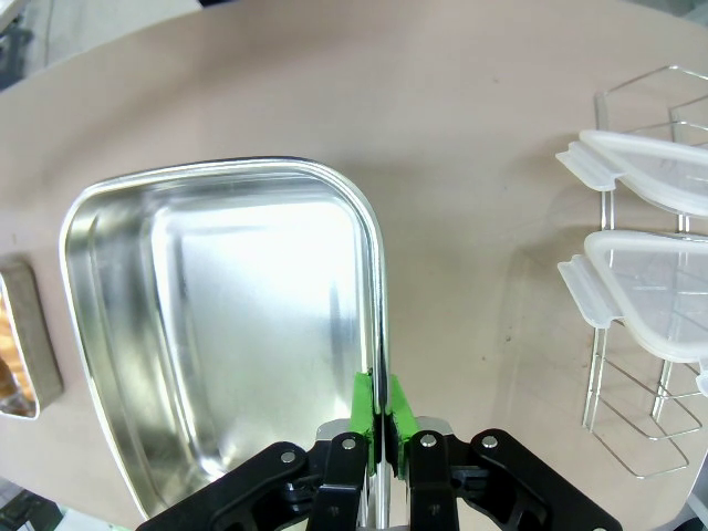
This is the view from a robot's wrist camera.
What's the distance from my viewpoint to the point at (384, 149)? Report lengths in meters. 0.290m
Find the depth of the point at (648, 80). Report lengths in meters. 0.226m
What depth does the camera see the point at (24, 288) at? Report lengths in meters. 0.382m
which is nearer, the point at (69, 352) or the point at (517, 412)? the point at (517, 412)
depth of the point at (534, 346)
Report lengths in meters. 0.292m
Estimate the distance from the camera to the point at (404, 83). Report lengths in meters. 0.276m
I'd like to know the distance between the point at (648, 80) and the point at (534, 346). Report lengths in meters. 0.239m
